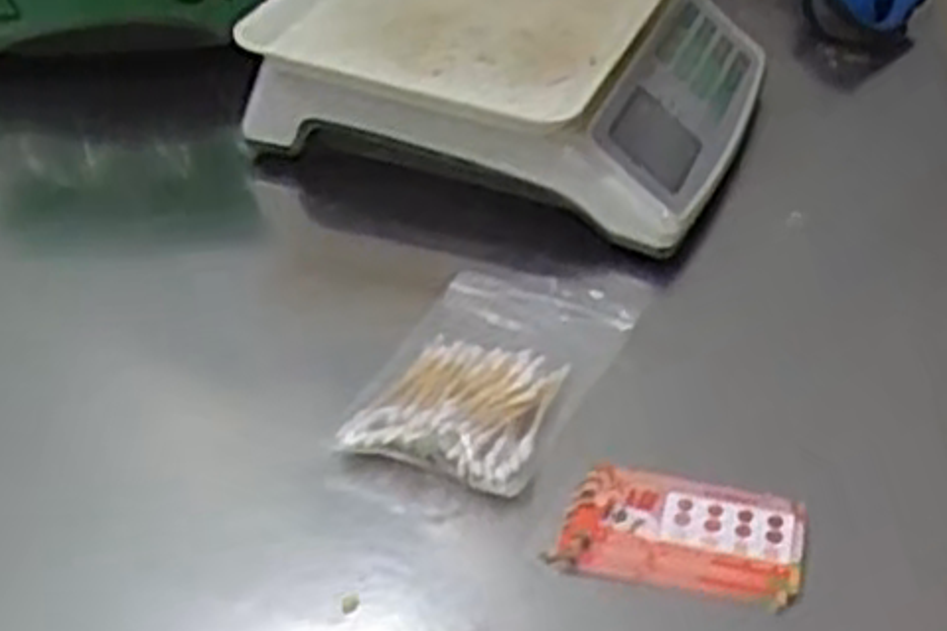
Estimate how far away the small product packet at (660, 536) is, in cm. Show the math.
Edge pixels: (565, 513), (804, 556)
Physical size ≈ 11.0 cm
Size in pixels = √((804 − 565)² + (556 − 513)²) = 243 px
Focal length ≈ 1380 px
Depth = focal length × physical size ÷ size in pixels = 1380 × 11.0 ÷ 243 = 62.5 cm
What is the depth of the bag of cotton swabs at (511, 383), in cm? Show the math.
Edge pixels: (334, 447), (648, 287)
Physical size ≈ 18.1 cm
Size in pixels = √((648 − 334)² + (447 − 287)²) = 352 px
Depth = focal length × physical size ÷ size in pixels = 1380 × 18.1 ÷ 352 = 71.0 cm
